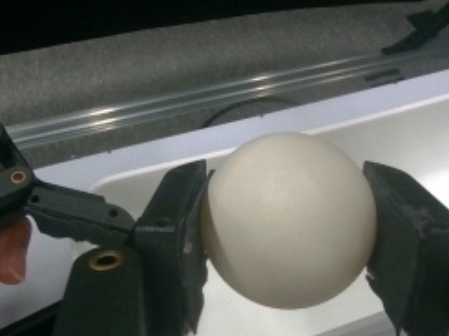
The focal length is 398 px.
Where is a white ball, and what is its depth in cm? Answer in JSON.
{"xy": [291, 219], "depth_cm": 7.9}
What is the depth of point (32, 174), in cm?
14.2
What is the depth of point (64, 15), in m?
1.103
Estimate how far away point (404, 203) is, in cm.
7.9
